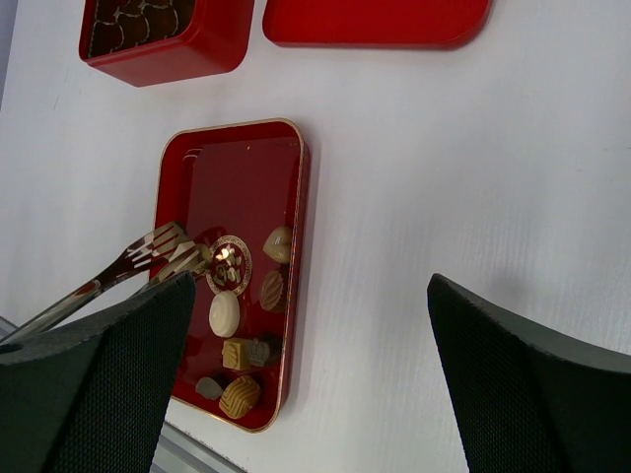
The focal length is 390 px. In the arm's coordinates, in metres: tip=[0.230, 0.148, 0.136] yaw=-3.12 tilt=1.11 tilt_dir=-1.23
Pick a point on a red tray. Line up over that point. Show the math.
Red tray: at (397, 24)
Where the gripper would land: (414, 286)
Error right in the image ≈ -0.001 m
Error up in the image ≈ 0.180 m
Image right, in the arm's axes = (cos(yaw), sin(yaw)) = (cos(-3.12), sin(-3.12)) = (-1.000, -0.022)
Image up, in the arm's axes = (-sin(yaw), cos(yaw)) = (0.022, -1.000)
Move = error right × image right + error up × image up = -0.001 × (-1.000, -0.022) + 0.180 × (0.022, -1.000) = (0.005, -0.180) m
Target = tip + move = (0.230, 0.148) + (0.005, -0.180) = (0.235, -0.032) m
Length of the move = √(0.005² + (-0.180)²) = 0.180 m
Lined up to begin with (within 0.02 m)? 0.180 ≥ 0.02, so no
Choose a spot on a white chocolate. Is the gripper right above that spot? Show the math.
White chocolate: at (224, 317)
Where the gripper would land: (414, 286)
Error right in the image ≈ -0.156 m
Error up in the image ≈ -0.025 m
Image right, in the arm's axes = (cos(yaw), sin(yaw)) = (cos(-3.12), sin(-3.12)) = (-1.000, -0.022)
Image up, in the arm's axes = (-sin(yaw), cos(yaw)) = (0.022, -1.000)
Move = error right × image right + error up × image up = -0.156 × (-1.000, -0.022) + (-0.025) × (0.022, -1.000) = (0.155, 0.028) m
Target = tip + move = (0.230, 0.148) + (0.155, 0.028) = (0.385, 0.176) m
Length of the move = √(0.155² + 0.028²) = 0.158 m
Lined up (within 0.02 m)? 0.158 ≥ 0.02, so no
